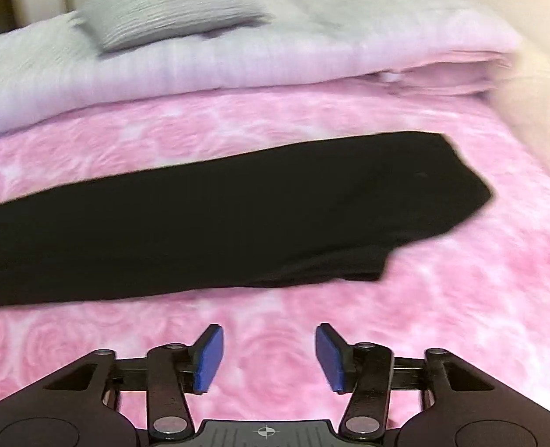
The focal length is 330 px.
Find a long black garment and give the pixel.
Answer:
(201, 229)

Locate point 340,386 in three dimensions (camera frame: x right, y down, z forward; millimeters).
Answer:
(19, 47, 85)

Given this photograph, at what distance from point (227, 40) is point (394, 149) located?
1.326 feet

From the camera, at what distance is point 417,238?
439mm

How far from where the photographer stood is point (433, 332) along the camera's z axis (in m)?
0.37

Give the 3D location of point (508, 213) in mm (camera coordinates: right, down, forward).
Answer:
(449, -29, 511)

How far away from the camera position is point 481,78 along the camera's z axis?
75.5cm

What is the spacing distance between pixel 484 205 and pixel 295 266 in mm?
386

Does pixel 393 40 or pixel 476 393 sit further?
pixel 393 40

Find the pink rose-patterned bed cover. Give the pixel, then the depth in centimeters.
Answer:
(463, 307), 38.7 centimeters

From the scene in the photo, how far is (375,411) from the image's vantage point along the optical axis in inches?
2.33

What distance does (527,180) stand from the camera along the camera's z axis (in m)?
0.58

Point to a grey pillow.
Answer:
(165, 10)

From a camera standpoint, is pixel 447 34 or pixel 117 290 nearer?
pixel 117 290

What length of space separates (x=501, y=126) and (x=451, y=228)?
503mm

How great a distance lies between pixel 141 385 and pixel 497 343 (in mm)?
462

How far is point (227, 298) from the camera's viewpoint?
366 mm

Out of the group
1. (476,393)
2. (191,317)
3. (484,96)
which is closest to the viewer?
(476,393)

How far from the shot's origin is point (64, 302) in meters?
0.35

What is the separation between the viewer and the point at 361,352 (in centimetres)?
9.0
